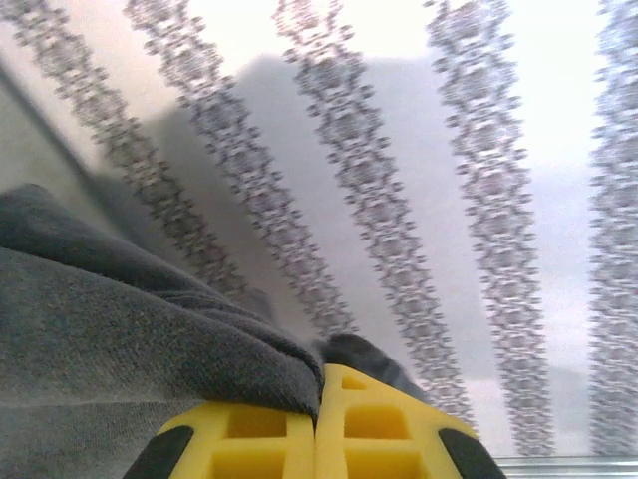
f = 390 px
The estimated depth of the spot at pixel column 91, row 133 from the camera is 47.7 cm.
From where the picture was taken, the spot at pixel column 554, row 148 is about 41.1 cm away.
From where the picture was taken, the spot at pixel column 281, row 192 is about 49.5 cm away.
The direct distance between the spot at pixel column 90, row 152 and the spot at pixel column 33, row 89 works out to 8.7 cm.
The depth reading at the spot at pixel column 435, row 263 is 53.5 cm.
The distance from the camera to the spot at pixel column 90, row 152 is 49.4 cm.
